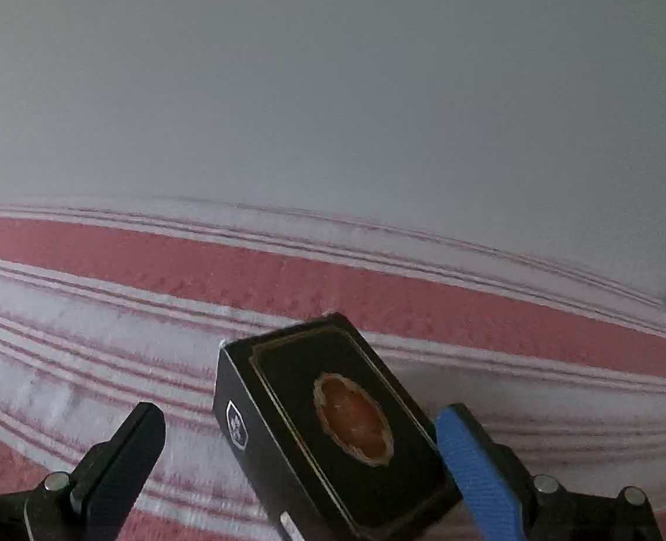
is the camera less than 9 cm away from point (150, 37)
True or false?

False.

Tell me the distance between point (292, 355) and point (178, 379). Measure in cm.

Looks like 6.2 cm.

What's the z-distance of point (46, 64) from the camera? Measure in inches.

About 6.0 in.

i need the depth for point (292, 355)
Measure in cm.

Roughly 12.5 cm from the viewpoint.

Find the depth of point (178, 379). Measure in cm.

Somewhere near 14.7 cm.

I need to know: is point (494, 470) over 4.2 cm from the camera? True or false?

True.

